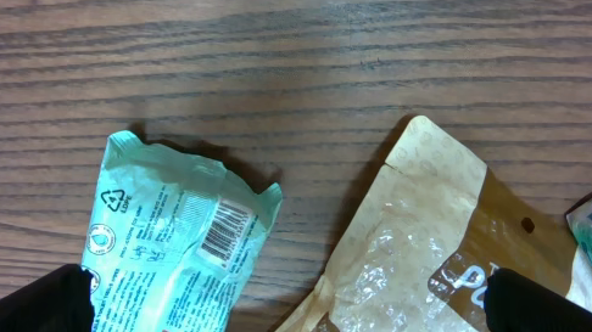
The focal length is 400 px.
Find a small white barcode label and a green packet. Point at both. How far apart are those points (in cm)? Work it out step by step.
Small white barcode label: pixel (234, 215), depth ≈ 16.8 cm
Green packet: pixel (180, 221), depth ≈ 16.6 cm
Gap in the image plane ≈ 2.2 cm
Depth gap = 16.8 - 16.6 = 0.2 cm
Distance = √(gap in the image plane² + depth gap²) = √(2.2² + 0.2²) = 2.2 cm
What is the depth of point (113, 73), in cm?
17.5
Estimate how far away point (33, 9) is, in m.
0.17
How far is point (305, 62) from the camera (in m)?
0.17
